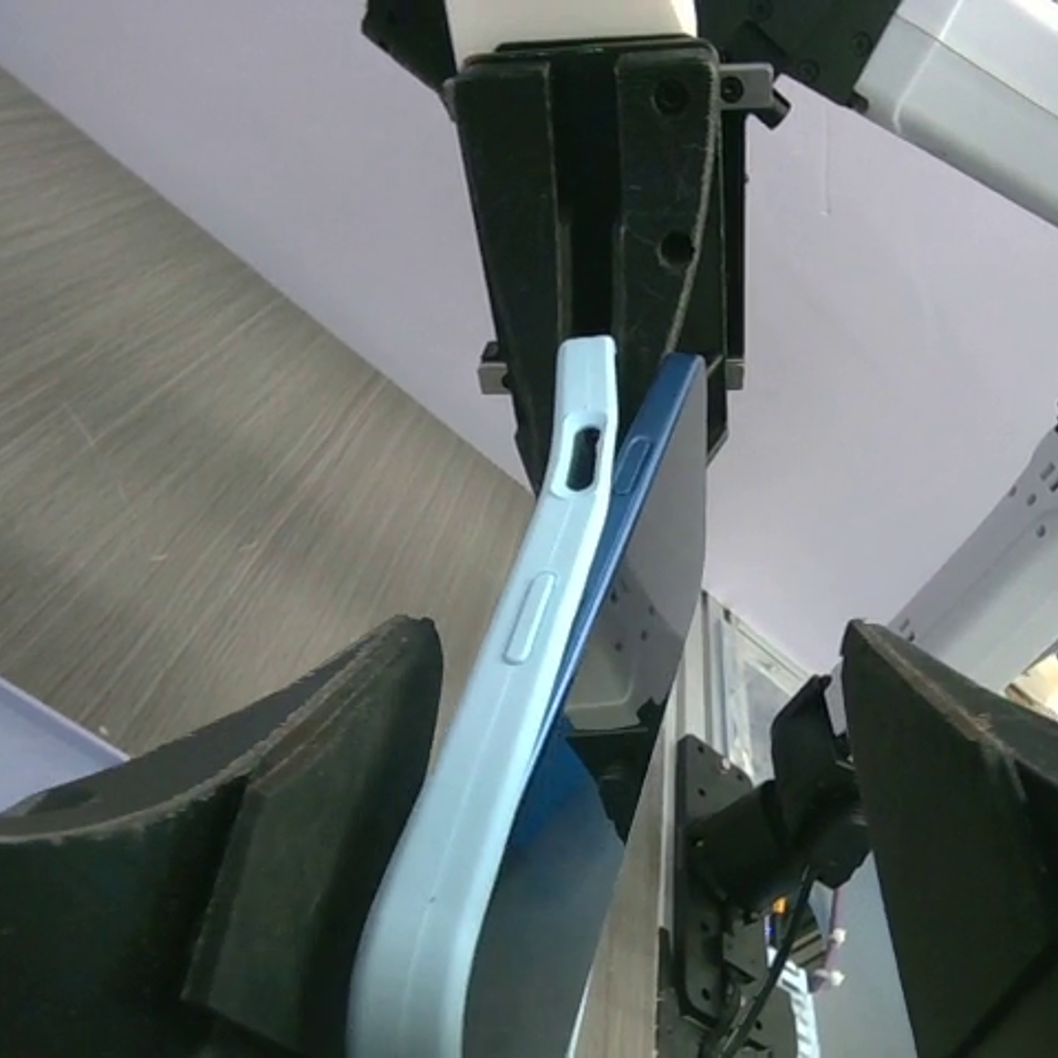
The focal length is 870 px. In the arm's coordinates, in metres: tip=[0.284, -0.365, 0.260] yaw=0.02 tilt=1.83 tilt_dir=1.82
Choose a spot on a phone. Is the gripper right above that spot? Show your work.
Phone: pixel (430, 902)
Going straight down, the gripper lands: below the image
Error right in the image: about -0.025 m
Error up in the image: about -0.063 m (measured parallel to the ground, though from here the point appears above the landing spot)
Image right, in the arm's axes = (cos(yaw), sin(yaw)) = (cos(0.02), sin(0.02)) = (1.000, 0.020)
Image up, in the arm's axes = (-sin(yaw), cos(yaw)) = (-0.020, 1.000)
Move = error right * image right + error up * image up = -0.025 * (1.000, 0.020) + (-0.063) * (-0.020, 1.000) = (-0.024, -0.064) m
Target = tip + move = (0.284, -0.365) + (-0.024, -0.064) = (0.260, -0.429) m
Distance to move = sqrt((-0.024)^2 + (-0.064)^2) = 0.068 m
Lined up (within 0.02 m)? 0.068 >= 0.02, so no
